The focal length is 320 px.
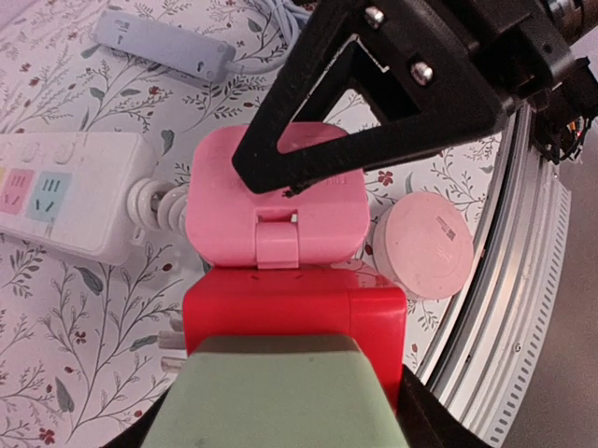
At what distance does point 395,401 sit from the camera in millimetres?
81

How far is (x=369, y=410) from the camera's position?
0.046 metres

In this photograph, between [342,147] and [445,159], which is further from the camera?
[445,159]

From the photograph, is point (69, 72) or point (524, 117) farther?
point (524, 117)

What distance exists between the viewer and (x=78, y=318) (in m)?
0.218

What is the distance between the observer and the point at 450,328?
0.281 meters

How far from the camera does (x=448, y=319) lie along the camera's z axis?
0.929 feet

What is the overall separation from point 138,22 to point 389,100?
0.291 meters

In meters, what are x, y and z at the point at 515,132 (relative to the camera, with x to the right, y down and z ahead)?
(0.328, -0.131, 0.388)

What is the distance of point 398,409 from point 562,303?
0.414 m

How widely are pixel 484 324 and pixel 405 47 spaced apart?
31.7cm

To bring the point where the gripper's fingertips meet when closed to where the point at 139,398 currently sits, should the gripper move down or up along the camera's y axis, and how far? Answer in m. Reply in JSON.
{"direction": "down", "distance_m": 0.094}

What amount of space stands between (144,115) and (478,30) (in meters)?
0.299

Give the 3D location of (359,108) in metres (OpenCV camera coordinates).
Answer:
(0.069, -0.122, 0.331)

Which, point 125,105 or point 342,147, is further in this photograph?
point 125,105

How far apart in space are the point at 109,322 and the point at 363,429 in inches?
9.93

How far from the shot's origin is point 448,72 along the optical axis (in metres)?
0.069

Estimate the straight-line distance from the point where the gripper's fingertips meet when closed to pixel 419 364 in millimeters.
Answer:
222

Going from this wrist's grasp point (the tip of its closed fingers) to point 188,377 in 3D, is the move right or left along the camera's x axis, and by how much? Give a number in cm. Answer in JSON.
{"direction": "left", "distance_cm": 2.1}

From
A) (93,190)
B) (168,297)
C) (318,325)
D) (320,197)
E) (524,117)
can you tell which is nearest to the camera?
(318,325)

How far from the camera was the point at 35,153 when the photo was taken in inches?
6.79

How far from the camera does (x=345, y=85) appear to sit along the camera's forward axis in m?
0.137

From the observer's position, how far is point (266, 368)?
0.058 m

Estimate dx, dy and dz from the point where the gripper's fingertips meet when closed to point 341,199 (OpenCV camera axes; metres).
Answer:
(0.015, -0.060, 0.018)

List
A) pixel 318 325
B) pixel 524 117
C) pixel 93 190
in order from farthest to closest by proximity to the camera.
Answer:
pixel 524 117 → pixel 93 190 → pixel 318 325

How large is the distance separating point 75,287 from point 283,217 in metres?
0.227

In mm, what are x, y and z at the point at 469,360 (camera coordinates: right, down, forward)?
(178, 145, 273)
